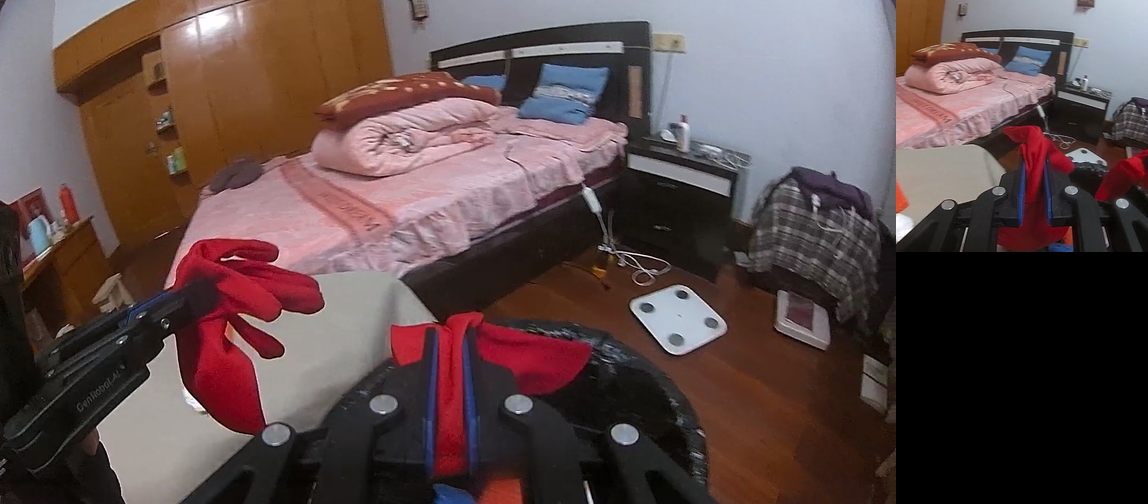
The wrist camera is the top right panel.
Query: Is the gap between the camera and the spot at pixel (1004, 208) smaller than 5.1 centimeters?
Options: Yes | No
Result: No
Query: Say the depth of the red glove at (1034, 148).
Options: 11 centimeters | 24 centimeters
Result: 11 centimeters
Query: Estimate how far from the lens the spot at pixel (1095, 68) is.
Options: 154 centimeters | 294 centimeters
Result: 154 centimeters
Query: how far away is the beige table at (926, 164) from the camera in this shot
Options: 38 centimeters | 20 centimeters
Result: 38 centimeters
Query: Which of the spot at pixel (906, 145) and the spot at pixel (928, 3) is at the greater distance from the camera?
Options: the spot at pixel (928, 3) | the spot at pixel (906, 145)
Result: the spot at pixel (928, 3)
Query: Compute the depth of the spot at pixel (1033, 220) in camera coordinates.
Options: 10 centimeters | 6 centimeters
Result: 10 centimeters
